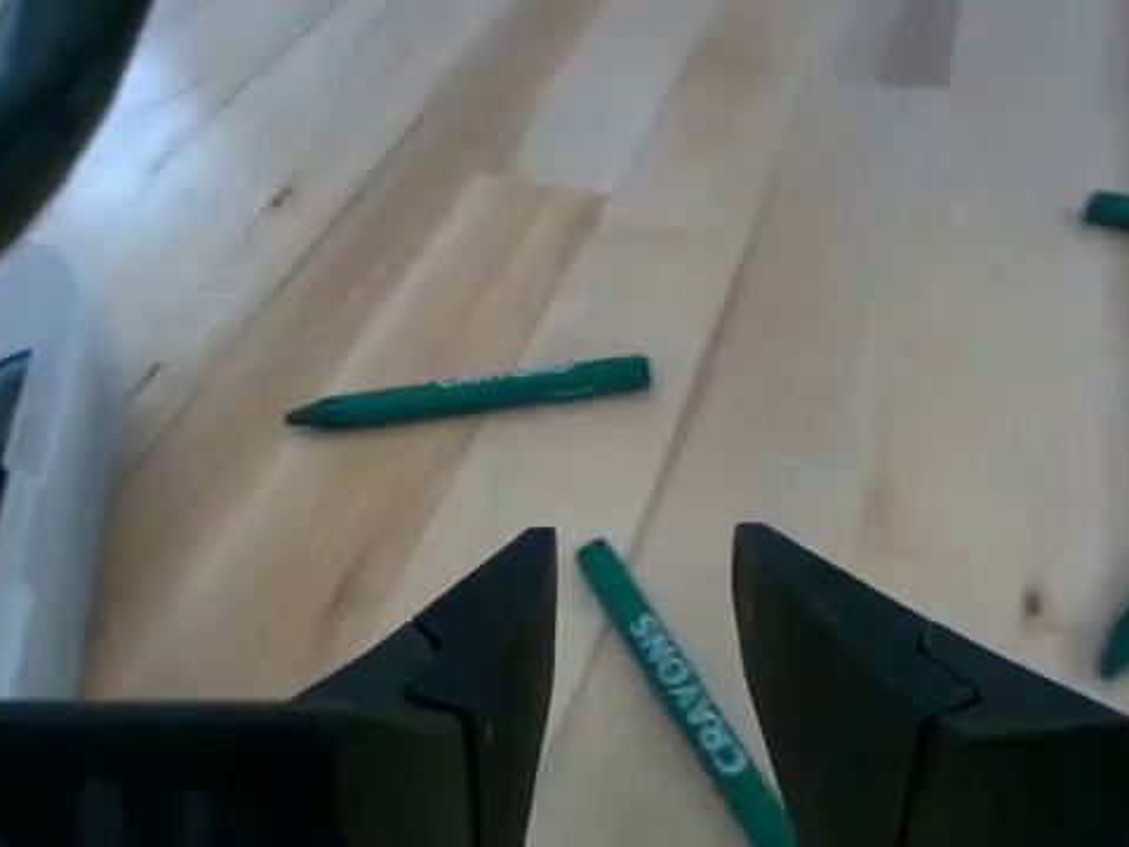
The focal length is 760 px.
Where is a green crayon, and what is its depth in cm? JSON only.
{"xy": [560, 384], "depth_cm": 18.4}
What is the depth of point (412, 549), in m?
0.164
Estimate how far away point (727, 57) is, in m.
0.274
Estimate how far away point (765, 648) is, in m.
0.091
